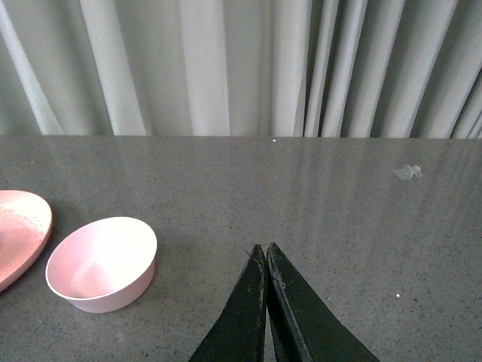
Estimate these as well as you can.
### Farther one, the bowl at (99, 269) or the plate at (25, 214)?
The plate is more distant.

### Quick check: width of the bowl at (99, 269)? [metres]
I'd put it at 0.119m.

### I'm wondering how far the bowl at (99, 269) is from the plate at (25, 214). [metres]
Straight line: 0.178m.

